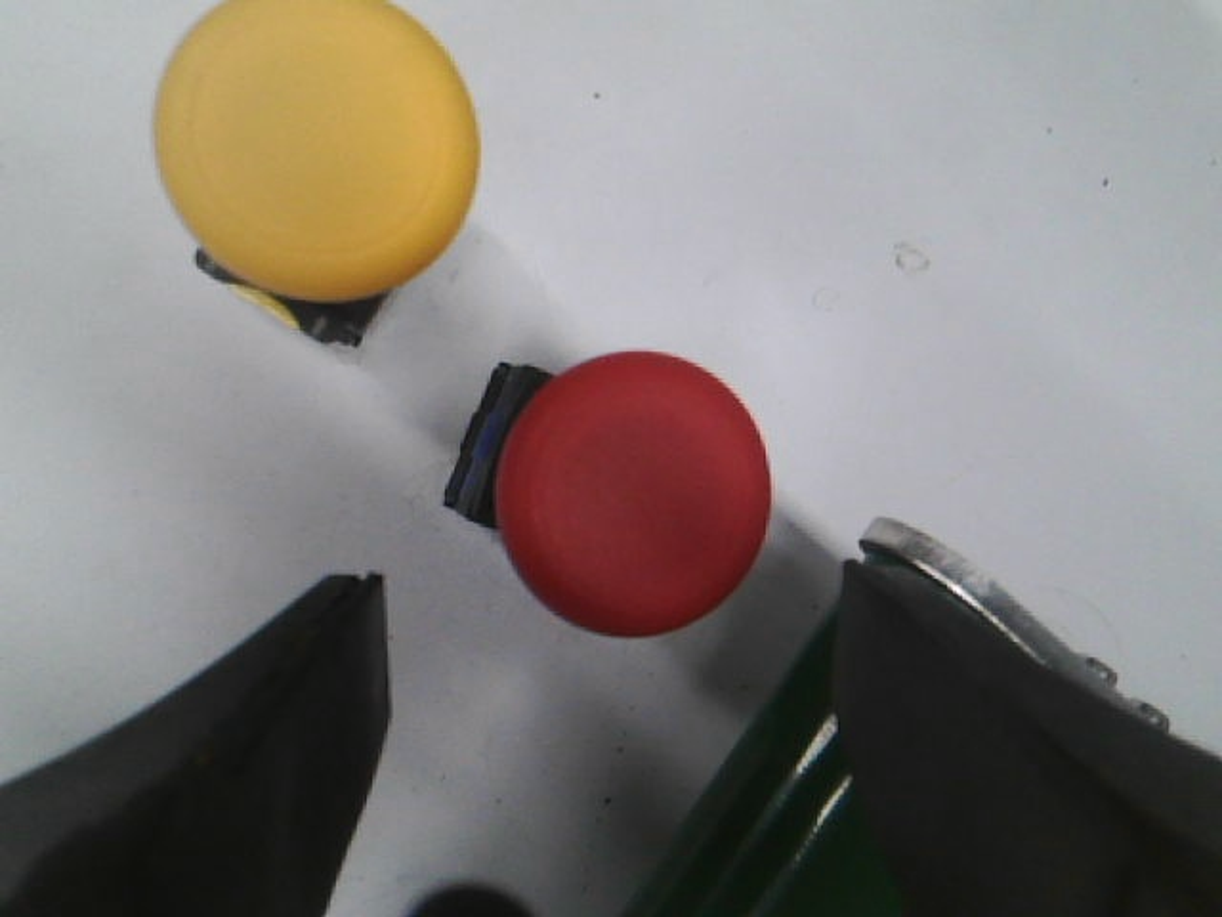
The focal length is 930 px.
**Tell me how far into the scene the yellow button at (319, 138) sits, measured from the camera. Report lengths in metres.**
I'd estimate 0.114 metres.

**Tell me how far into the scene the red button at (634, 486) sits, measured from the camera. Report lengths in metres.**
I'd estimate 0.125 metres.

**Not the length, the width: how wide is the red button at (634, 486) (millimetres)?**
roughly 38 millimetres

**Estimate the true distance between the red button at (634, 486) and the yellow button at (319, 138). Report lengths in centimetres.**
Around 5.9 centimetres, point to point.

